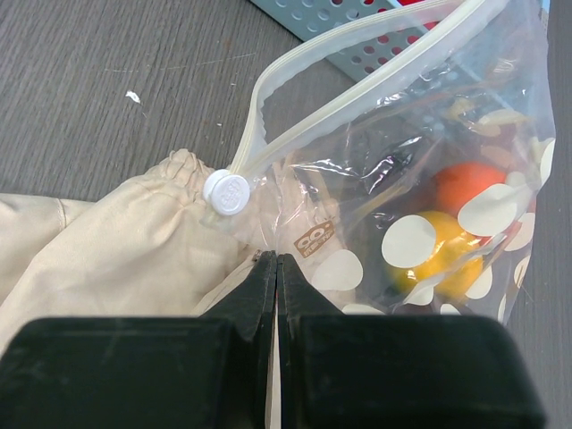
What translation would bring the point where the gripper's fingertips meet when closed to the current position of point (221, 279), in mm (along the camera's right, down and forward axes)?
(-30, 15, 41)

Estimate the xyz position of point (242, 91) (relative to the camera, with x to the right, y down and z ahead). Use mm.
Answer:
(-29, -94, 259)

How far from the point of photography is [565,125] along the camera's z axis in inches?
19.79

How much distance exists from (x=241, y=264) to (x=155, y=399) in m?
0.17

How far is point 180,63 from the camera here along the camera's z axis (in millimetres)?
240

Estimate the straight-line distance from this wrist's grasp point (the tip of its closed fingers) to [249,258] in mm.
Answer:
49

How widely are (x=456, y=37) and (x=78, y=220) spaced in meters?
0.18

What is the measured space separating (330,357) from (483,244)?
0.18 m

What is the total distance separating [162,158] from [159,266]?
0.08 meters

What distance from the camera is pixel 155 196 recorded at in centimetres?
18.4

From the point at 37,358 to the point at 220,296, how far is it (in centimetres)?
15.3

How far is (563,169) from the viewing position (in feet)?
1.58

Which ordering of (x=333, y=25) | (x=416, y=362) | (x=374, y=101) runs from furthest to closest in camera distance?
(x=333, y=25) > (x=374, y=101) > (x=416, y=362)

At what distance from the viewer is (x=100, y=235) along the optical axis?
16.7 cm

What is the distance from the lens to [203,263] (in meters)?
0.19

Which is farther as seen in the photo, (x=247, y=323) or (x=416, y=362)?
(x=247, y=323)

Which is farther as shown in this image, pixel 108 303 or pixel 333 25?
pixel 333 25

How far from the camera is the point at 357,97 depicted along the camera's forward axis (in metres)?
0.12

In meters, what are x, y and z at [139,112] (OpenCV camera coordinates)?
(-0.090, -0.068, 0.222)

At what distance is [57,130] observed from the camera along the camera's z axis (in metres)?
0.20

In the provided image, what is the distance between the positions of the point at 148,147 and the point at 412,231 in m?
0.17

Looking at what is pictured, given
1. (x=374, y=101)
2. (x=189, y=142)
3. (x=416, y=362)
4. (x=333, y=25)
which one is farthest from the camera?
(x=333, y=25)

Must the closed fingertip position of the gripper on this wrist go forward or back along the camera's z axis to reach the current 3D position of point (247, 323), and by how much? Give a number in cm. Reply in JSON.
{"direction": "back", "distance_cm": 7.3}

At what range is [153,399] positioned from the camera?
0.03 metres

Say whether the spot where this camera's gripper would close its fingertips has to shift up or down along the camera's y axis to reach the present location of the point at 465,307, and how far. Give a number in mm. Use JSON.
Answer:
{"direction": "down", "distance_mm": 35}

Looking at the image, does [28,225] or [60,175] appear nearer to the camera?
[28,225]

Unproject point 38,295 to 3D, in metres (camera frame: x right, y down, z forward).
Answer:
(-0.108, 0.034, 0.155)
